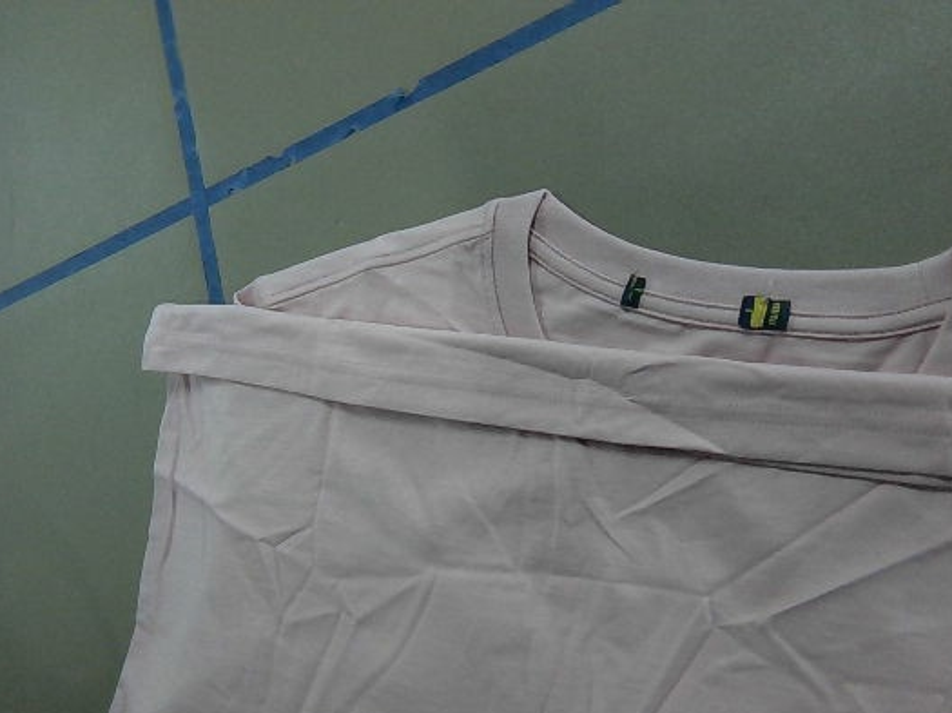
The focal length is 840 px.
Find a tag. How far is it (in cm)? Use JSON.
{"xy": [760, 312], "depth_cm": 31.0}
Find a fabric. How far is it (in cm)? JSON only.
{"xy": [539, 572], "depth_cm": 34.3}
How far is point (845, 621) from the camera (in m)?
0.293
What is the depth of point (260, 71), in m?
0.420
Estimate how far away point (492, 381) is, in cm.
35.4
